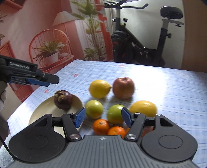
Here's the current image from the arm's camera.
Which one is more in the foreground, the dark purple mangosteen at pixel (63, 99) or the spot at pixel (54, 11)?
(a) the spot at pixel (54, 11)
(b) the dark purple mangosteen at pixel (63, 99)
b
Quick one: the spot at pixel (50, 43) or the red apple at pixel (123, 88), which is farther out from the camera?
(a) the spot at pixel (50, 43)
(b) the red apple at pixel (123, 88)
a
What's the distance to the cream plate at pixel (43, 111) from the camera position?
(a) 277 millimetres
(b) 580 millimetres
a
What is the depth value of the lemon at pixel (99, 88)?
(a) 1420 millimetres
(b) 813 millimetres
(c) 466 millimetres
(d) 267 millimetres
d
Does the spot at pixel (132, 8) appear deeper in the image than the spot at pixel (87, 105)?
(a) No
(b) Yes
b
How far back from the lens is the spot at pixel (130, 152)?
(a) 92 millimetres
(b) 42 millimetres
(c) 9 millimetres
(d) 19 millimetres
b
